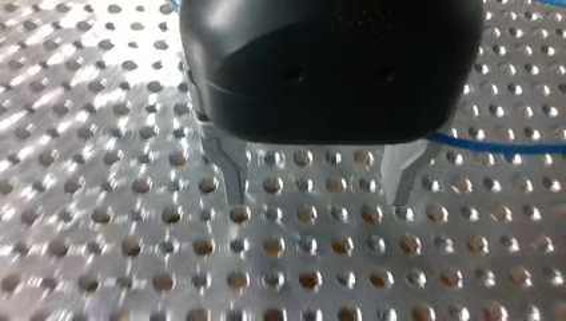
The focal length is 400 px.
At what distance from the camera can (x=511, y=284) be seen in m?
0.163

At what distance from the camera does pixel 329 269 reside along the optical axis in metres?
0.163

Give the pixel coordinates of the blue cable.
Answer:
(494,147)

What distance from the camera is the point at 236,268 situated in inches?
6.37

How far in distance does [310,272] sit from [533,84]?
15.8 centimetres

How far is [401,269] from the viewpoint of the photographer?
16.4cm

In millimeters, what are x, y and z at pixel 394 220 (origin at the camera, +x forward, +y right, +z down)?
(174, 46, 20)

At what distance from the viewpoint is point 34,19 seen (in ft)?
0.725

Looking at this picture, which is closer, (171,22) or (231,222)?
(231,222)

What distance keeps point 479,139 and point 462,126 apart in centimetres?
1.0

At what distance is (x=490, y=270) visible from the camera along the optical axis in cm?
16.6

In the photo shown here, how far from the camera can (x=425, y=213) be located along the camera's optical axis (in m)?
0.176

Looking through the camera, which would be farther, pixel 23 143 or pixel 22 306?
pixel 23 143

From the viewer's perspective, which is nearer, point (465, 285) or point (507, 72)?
point (465, 285)

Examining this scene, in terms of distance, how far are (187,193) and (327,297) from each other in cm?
7.3

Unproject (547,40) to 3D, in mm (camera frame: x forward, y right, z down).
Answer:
(232, 149, -76)

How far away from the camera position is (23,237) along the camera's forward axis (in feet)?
0.539

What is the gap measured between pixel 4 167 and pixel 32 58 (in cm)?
6.4
